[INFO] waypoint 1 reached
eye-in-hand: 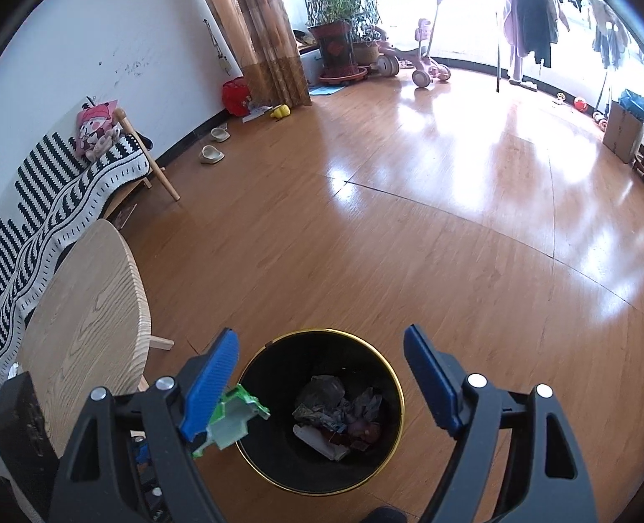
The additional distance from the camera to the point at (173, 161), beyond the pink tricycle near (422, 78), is 257 millimeters.
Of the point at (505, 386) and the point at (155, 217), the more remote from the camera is the point at (155, 217).
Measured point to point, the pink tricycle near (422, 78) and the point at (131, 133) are 1942 millimeters apart.
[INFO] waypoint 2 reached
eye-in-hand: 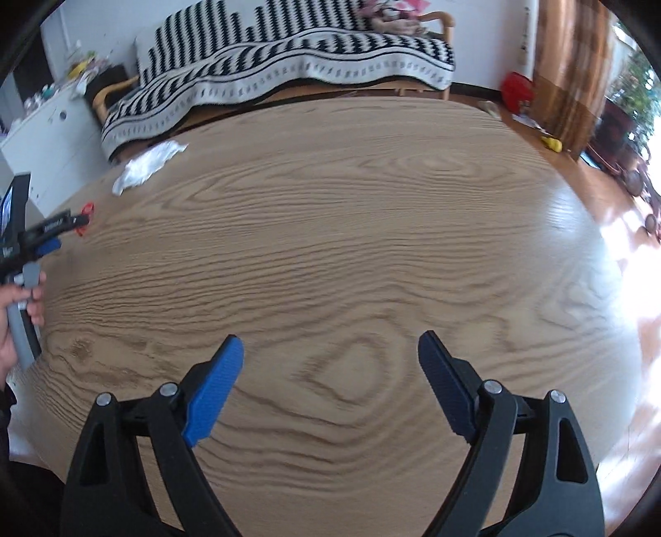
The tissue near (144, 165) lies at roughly 265 millimeters from the camera.
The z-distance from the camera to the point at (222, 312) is 159 millimeters.
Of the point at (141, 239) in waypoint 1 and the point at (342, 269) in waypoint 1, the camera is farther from the point at (141, 239) in waypoint 1.
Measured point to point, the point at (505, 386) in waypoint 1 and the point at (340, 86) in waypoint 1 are 2229 millimeters apart.
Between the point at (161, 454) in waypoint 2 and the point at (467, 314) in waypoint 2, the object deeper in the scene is the point at (467, 314) in waypoint 2.
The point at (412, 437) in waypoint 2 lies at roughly 110 millimeters from the camera.
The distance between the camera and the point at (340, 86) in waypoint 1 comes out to 1776 millimeters.
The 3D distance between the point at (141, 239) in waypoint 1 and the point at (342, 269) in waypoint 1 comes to 1138 millimeters.
